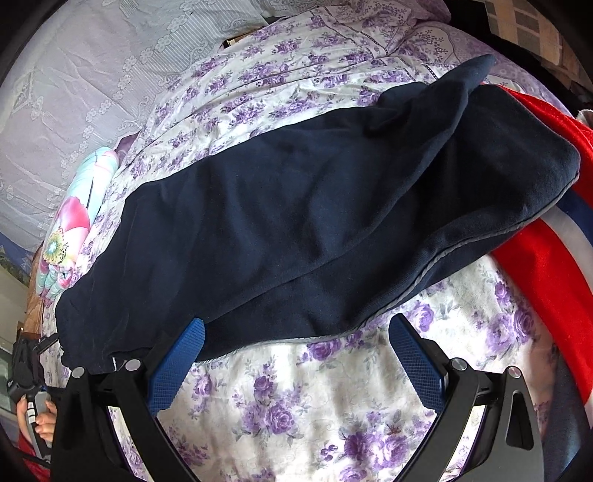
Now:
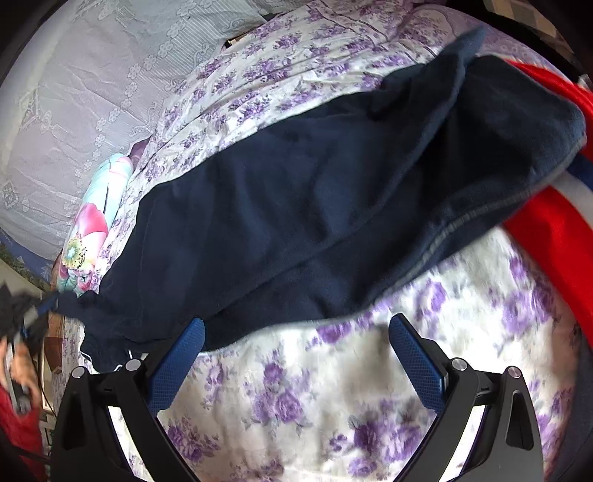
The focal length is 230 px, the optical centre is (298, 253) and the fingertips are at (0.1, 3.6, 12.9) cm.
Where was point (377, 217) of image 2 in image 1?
[369, 238]
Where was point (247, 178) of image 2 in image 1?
[239, 188]
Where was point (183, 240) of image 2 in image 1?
[170, 246]
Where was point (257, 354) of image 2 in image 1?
[247, 367]
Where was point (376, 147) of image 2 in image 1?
[372, 167]
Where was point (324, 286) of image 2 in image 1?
[316, 304]
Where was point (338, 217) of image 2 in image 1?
[333, 237]
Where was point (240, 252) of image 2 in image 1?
[230, 265]
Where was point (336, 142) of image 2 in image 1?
[333, 159]
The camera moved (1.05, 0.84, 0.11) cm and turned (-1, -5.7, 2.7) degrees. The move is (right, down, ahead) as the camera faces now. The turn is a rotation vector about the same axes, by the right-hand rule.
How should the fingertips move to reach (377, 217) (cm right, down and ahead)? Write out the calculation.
In image 1: (369, 238)
Lens distortion: small
Without the rotation = (369, 238) rotated by (1, 5.7, -2.7) degrees = (394, 229)
Parallax in x = 394 - 377 = 17 px
Pixels from centre = 394 - 298 = 96 px
Depth = (focal length * move right - pixels from centre * move ahead) / parallax = (230 * 1.05 - 96 * 0.11) / 17 = (241.5 - 10.56) / 17 = 230.94 / 17 = 13.6 cm
Right of the camera ≈ 4.9 cm
Down from the camera ≈ -2.2 cm
Offset = (right, down, depth) - fingertips = (4.9, -2.2, 13.6) - (0.1, 3.6, 12.9) = (4.8, -5.8, 0.7) cm
Between the fingers? no
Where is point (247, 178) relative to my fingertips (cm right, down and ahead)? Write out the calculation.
In image 1: (239, 188)
Lens distortion: small
Without the rotation = (239, 188) rotated by (1, 5.7, -2.7) degrees = (260, 187)
Parallax in x = 260 - 247 = 13 px
Pixels from centre = 260 - 298 = -38 px
Depth = (focal length * move right - pixels from centre * move ahead) / parallax = (230 * 1.05 - (-38) * 0.11) / 13 = (241.5 - (-4.18)) / 13 = 245.68 / 13 = 18.9 cm
Right of the camera ≈ -4.5 cm
Down from the camera ≈ -6.5 cm
Offset = (right, down, depth) - fingertips = (-4.5, -6.5, 18.9) - (0.1, 3.6, 12.9) = (-4.6, -10.1, 6.0) cm
Between the fingers? no
